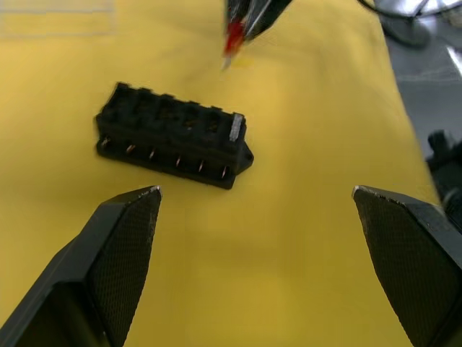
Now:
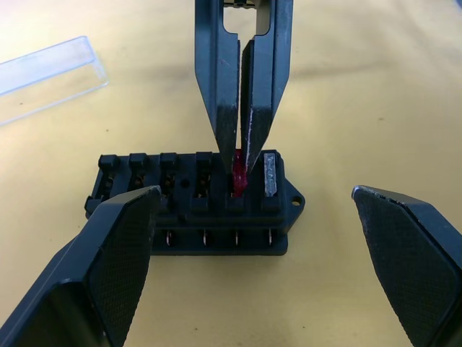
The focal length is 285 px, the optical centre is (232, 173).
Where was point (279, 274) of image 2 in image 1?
[223, 202]
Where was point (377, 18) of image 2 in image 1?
[338, 52]
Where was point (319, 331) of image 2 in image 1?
[242, 240]
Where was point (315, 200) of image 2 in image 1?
[260, 162]
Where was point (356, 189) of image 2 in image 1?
on the gripper
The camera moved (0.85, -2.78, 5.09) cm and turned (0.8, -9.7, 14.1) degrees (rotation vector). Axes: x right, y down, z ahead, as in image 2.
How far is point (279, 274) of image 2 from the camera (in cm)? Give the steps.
Match in image 1: (223, 202)
Lens distortion: small
Corrected for the turn = (223, 202) rotated by (-0.8, 9.7, -14.1) degrees = (279, 202)
Shift in y = 202 - 274 = -72 px
Pixels from centre = 202 - 173 = 29 px
Depth = (focal length × move down - pixels from centre × move ahead) / shift = (285 × (-2.78) - 29 × 5.09) / (-72) = (-792.3 - 147.61) / (-72) = -939.91 / (-72) = 13.1 cm
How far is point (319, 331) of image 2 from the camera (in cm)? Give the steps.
Match in image 1: (242, 240)
Lens distortion: small
Corrected for the turn = (242, 240) rotated by (-0.8, 9.7, -14.1) degrees = (308, 235)
Shift in y = 235 - 331 = -96 px
Pixels from centre = 235 - 173 = 62 px
Depth = (focal length × move down - pixels from centre × move ahead) / shift = (285 × (-2.78) - 62 × 5.09) / (-96) = (-792.3 - 315.58) / (-96) = -1107.88 / (-96) = 11.5 cm
